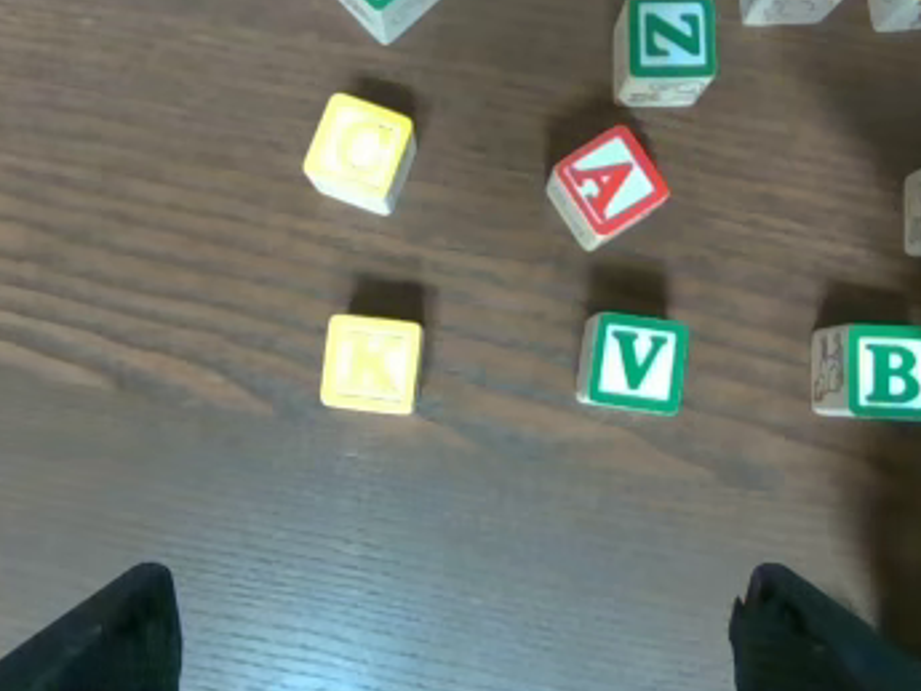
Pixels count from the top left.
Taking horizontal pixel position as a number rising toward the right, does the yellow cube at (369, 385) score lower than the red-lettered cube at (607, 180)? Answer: Yes.
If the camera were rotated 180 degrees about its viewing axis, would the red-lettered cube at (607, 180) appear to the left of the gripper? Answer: Yes.
